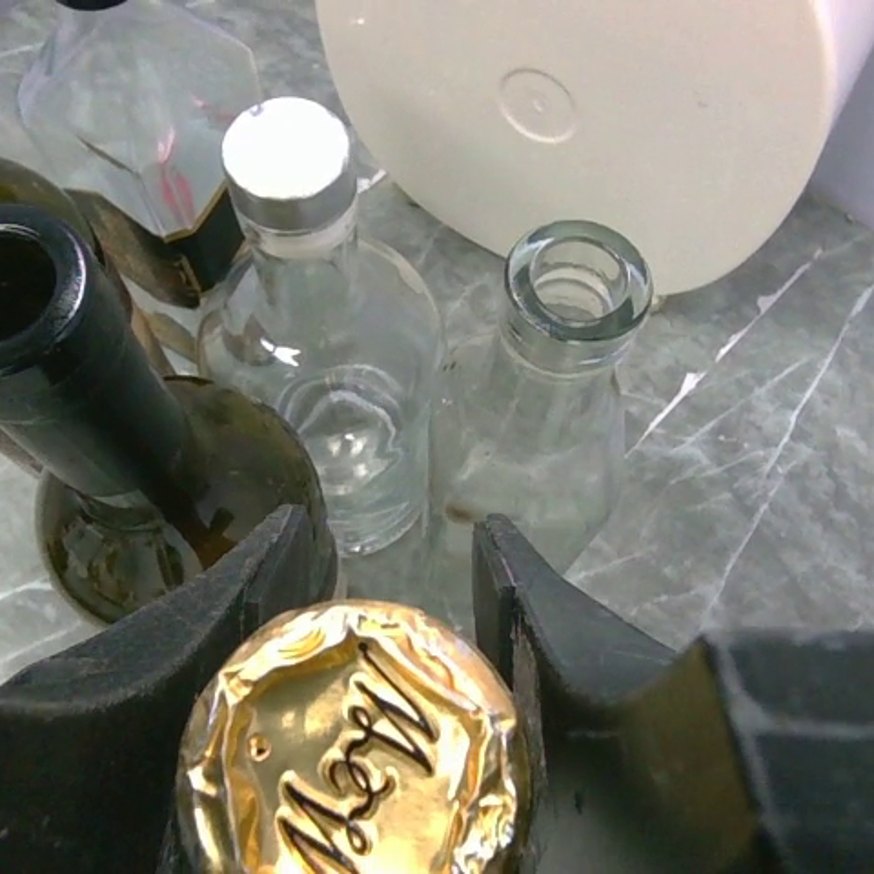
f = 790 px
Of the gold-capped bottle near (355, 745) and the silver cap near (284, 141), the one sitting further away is the silver cap.
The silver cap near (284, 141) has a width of 31 millimetres.
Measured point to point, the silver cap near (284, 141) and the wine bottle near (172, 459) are 87 millimetres apart.
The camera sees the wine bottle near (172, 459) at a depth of 165 millimetres.
